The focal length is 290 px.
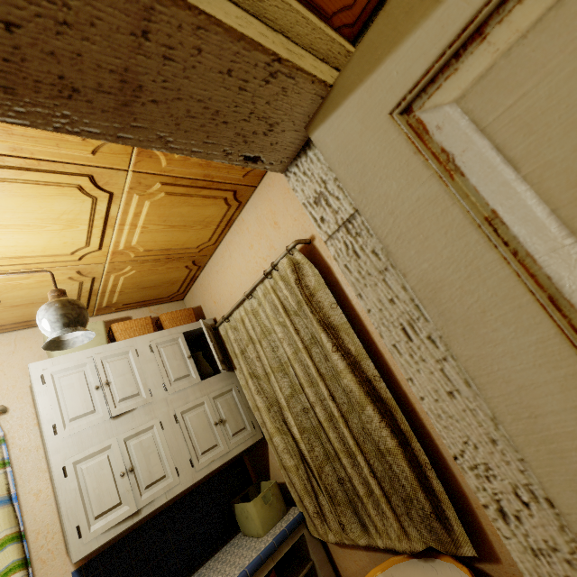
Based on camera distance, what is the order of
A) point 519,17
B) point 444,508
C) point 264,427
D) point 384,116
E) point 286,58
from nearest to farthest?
point 519,17
point 286,58
point 384,116
point 444,508
point 264,427

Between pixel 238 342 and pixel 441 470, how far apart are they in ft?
5.05

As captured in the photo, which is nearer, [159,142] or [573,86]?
[573,86]

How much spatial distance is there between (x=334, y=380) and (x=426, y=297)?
51.9 inches

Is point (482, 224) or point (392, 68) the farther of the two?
point (392, 68)

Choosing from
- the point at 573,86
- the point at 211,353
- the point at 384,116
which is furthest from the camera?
the point at 211,353

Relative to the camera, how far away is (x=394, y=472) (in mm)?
1438

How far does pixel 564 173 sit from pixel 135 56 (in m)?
0.58

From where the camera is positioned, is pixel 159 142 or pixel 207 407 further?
pixel 207 407

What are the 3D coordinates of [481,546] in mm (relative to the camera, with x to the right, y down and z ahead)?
(896, 1197, 1337)

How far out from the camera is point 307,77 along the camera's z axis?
20.9 inches

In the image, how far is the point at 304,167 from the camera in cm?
69

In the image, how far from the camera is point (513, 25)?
0.39m

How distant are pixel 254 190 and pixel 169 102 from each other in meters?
1.66

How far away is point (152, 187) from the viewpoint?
5.32 feet

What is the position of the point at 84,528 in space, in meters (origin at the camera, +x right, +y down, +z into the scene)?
(-1.10, 1.30, 1.56)

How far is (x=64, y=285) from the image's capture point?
2008 millimetres

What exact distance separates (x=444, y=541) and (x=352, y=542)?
63 cm

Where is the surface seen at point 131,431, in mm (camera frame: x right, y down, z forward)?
(-1030, 935, 1889)

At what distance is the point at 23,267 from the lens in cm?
169

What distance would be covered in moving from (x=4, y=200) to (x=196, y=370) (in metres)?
1.73

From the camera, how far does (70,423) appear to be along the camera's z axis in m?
1.76

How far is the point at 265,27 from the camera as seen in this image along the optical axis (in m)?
0.50
